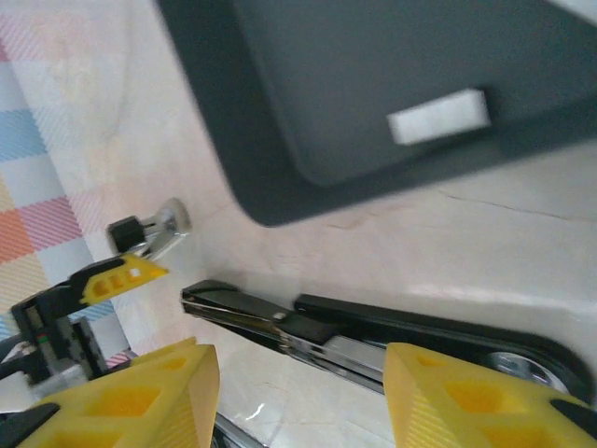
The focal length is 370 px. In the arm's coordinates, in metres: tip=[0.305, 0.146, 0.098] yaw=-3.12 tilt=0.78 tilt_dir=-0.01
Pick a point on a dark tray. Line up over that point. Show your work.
Dark tray: pixel (281, 140)
Spot straight below the gripper: (451, 244)
Gap right in the image ≈ -0.093 m
Gap up in the image ≈ 0.031 m
Image right, in the arm's axes = (cos(yaw), sin(yaw)) = (cos(-3.12), sin(-3.12)) = (-1.000, -0.022)
Image up, in the arm's axes = (-sin(yaw), cos(yaw)) = (0.022, -1.000)
Move = gap right × image right + gap up × image up = -0.093 × (-1.000, -0.022) + 0.031 × (0.022, -1.000) = (0.094, -0.029) m
Target = tip + move = (0.305, 0.146) + (0.094, -0.029) = (0.399, 0.117) m
Length of the move = √(0.094² + (-0.029)²) = 0.098 m
Lined up before the move (within 0.02 m)? 0.098 ≥ 0.02, so no
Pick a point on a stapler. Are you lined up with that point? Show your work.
Stapler: pixel (373, 330)
Spot straight below the gripper: (451, 244)
Gap right in the image ≈ -0.027 m
Gap up in the image ≈ -0.056 m
Image right, in the arm's axes = (cos(yaw), sin(yaw)) = (cos(-3.12), sin(-3.12)) = (-1.000, -0.022)
Image up, in the arm's axes = (-sin(yaw), cos(yaw)) = (0.022, -1.000)
Move = gap right × image right + gap up × image up = -0.027 × (-1.000, -0.022) + (-0.056) × (0.022, -1.000) = (0.026, 0.057) m
Target = tip + move = (0.305, 0.146) + (0.026, 0.057) = (0.331, 0.203) m
Length of the move = √(0.026² + 0.057²) = 0.063 m
Lined up (within 0.02 m)? 0.063 ≥ 0.02, so no
